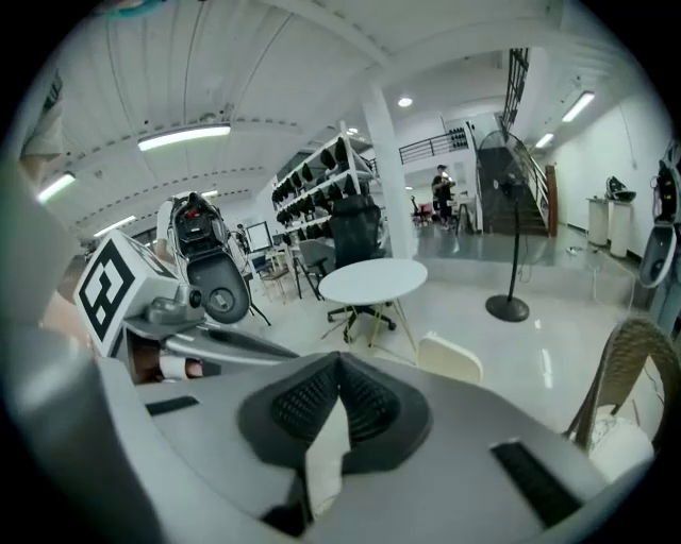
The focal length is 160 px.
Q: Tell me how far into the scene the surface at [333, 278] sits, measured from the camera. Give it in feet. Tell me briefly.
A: Estimated at 2.5 feet.
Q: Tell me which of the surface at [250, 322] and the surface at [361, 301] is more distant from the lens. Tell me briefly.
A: That's the surface at [250, 322].
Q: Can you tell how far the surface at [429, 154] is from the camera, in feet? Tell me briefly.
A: Around 17.8 feet.
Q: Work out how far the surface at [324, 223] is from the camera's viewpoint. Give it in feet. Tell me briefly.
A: Its depth is about 6.7 feet.
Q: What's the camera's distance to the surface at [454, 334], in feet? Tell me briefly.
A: About 3.3 feet.
